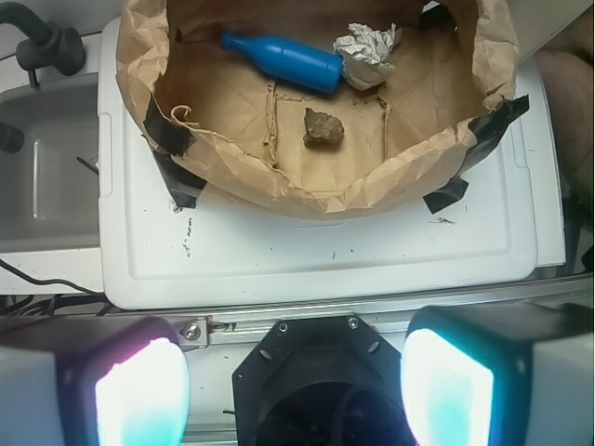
direct distance the surface at (212,63)–the surface at (196,83) ... 26 mm
distance camera to the surface at (212,63) ... 303 mm
the surface at (76,305) depth ... 322 mm
the surface at (196,83) depth estimate ... 302 mm
camera depth of the surface at (348,88) ... 300 mm
camera-to-surface at (207,83) distance ... 303 mm
spatial distance the surface at (76,305) to the surface at (207,83) ... 275 mm
viewer distance to the surface at (42,300) ... 324 mm
